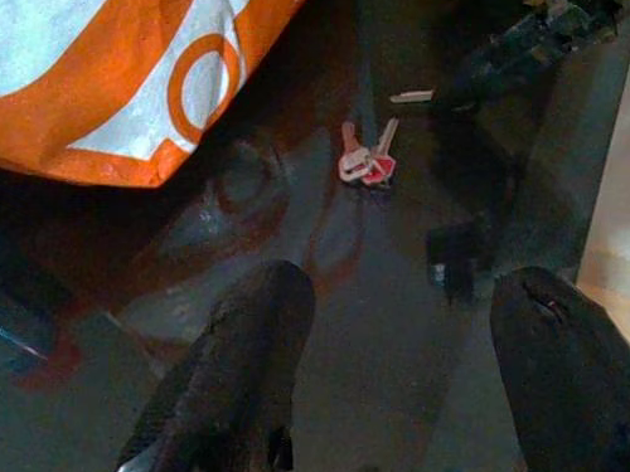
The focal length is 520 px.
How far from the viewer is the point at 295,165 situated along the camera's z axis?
11.41 inches

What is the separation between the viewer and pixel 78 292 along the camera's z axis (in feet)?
0.87

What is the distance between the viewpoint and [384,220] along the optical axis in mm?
262

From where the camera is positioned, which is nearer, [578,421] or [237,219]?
[578,421]

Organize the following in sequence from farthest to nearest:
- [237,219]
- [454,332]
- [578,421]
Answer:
[237,219], [454,332], [578,421]

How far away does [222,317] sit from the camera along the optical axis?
0.258 ft

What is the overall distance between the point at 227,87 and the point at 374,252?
0.14m

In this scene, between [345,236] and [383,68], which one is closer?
[345,236]

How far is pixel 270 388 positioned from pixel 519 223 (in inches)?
8.31

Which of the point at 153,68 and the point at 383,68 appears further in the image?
the point at 383,68

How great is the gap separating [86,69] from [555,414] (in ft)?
0.78

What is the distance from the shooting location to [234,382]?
6.5cm

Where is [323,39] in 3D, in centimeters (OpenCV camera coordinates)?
(0.6, -13.5, 35.3)

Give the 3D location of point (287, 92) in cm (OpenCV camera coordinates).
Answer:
(-1.7, -9.1, 32.7)

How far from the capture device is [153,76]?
10.22 inches

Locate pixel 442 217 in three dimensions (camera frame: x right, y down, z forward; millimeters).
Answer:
(65, -10, 258)

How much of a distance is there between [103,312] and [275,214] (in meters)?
0.10

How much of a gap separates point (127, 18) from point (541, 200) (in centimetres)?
21.6

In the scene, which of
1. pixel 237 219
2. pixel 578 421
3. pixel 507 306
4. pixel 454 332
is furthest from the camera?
pixel 237 219

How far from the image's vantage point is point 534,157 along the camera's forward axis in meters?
0.27

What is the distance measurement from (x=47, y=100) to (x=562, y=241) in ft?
0.81

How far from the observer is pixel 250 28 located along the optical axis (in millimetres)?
301

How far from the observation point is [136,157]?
0.28m
